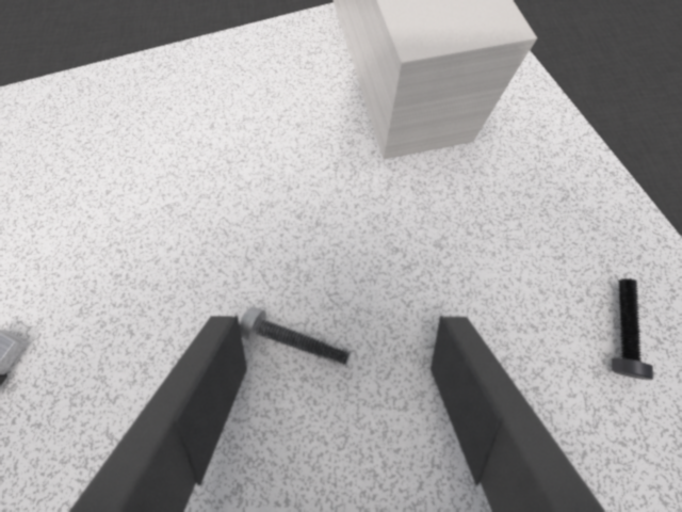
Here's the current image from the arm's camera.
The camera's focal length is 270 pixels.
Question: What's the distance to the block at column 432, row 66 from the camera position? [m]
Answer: 0.085 m

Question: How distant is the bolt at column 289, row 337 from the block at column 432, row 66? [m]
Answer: 0.099 m

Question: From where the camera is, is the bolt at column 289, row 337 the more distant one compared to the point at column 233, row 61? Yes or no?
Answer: no

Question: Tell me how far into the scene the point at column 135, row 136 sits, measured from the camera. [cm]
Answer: 13.2 cm

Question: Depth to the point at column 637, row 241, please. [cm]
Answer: 10.9 cm

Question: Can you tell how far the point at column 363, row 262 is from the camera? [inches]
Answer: 4.3 in

